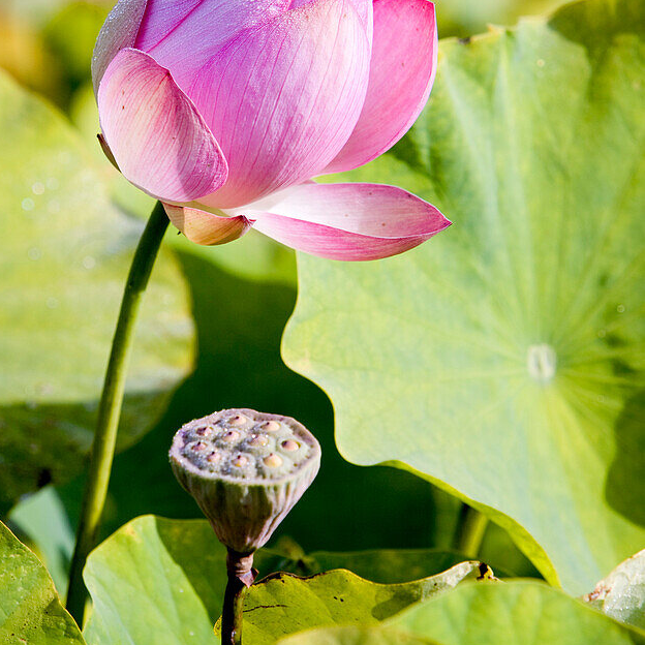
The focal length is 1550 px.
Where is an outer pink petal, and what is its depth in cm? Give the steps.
Location: (283, 97)
Edge pixels: (213, 207), (347, 2)
Apparent size = √((347 − 213)² + (207 − 2)²) = 245 px
True size ≈ 11.2 cm
Depth = focal length × true size ÷ apparent size = 1550 × 11.2 ÷ 245 = 70.9 cm
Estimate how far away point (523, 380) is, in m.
0.935
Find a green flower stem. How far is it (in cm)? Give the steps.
Location: (111, 409)
Edge pixels: (77, 620), (158, 201)
Apparent size = √((158 − 77)² + (620 − 201)²) = 427 px
True size ≈ 21.4 cm
Depth = focal length × true size ÷ apparent size = 1550 × 21.4 ÷ 427 = 77.7 cm
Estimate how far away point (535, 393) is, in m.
0.937
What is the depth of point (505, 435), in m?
0.901
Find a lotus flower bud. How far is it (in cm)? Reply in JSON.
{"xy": [267, 84], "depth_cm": 71.0}
